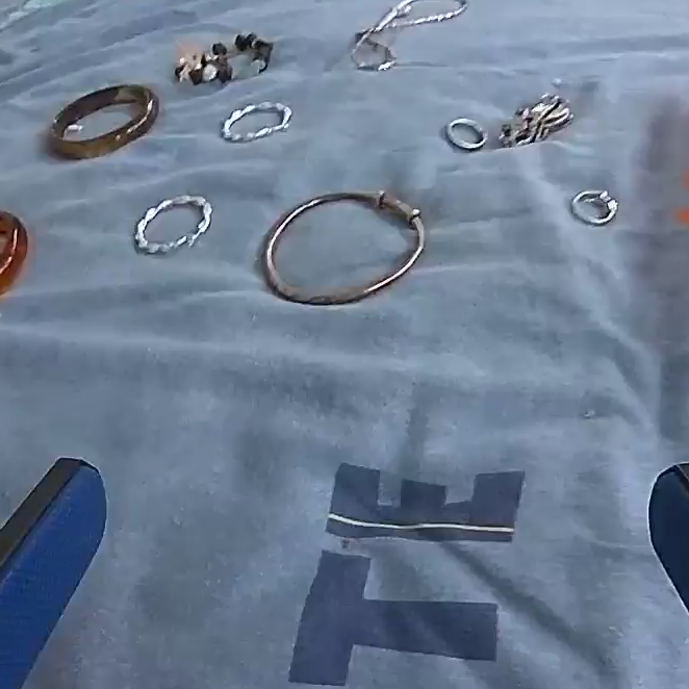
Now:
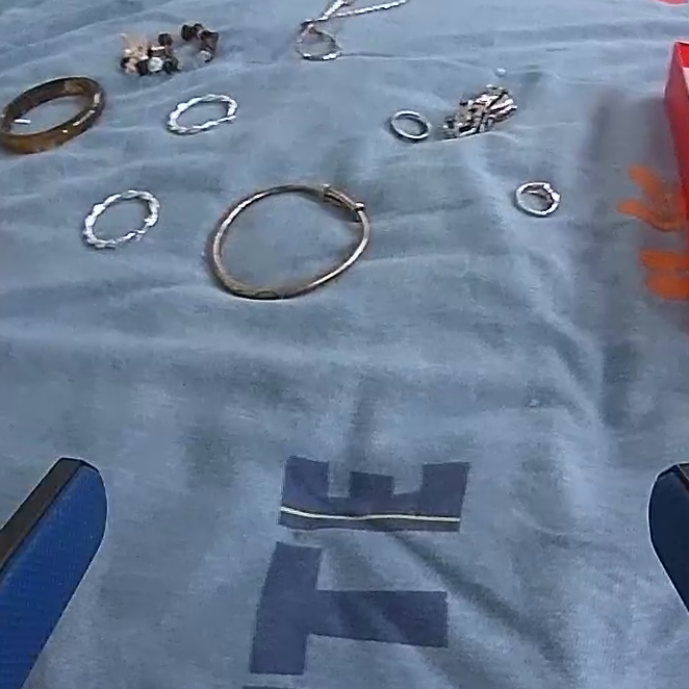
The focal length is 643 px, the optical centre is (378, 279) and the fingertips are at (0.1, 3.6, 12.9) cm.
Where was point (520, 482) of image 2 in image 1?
[576, 493]
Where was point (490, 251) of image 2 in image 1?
[548, 259]
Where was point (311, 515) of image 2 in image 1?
[360, 524]
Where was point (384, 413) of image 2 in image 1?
[438, 421]
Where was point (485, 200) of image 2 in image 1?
[542, 208]
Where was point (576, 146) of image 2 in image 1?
[632, 155]
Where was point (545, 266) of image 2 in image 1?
[603, 275]
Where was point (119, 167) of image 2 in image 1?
[171, 173]
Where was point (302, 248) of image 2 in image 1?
[356, 254]
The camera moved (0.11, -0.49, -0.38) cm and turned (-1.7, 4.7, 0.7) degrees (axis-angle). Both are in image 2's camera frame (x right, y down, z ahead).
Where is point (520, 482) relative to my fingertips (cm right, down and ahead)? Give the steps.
Same point in image 1: (576, 493)
Lens distortion: too large to triangulate
Estimated depth ~ 19.4 cm
Right of the camera ~ 4.5 cm
Down from the camera ~ 6.4 cm
Offset = (right, down, depth) - fingertips = (4.5, 6.4, 19.4) - (0.1, 3.6, 12.9) = (4.4, 2.8, 6.5) cm
Would the fingertips close on that exact spot? no
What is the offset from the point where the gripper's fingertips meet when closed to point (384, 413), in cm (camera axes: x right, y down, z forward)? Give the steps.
Same point in image 1: (438, 421)
Lens distortion: small
With the camera's turn undone = (438, 421) rotated by (1.7, -4.7, -0.7) degrees = (386, 400)
Disparity in y = 400 - 413 = -13 px
Pixels from centre = 400 - 279 = 121 px
Depth = (focal length * move down - pixels from centre * move ahead) / disparity = (643 * (-0.49) - 121 * (-0.38)) / (-13) = (-315.07 - (-45.98)) / (-13) = -269.09 / (-13) = 20.7 cm
Right of the camera = (x - centre x) * depth / focal length = (384 - 378) * 20.7 / 643 = 0.2 cm
Down from the camera = (y - centre y) * depth / focal length = (413 - 279) * 20.7 / 643 = 4.3 cm
Offset = (right, down, depth) - fingertips = (0.2, 4.3, 20.7) - (0.1, 3.6, 12.9) = (0.1, 0.7, 7.8) cm
Would the fingertips close on that exact spot? no
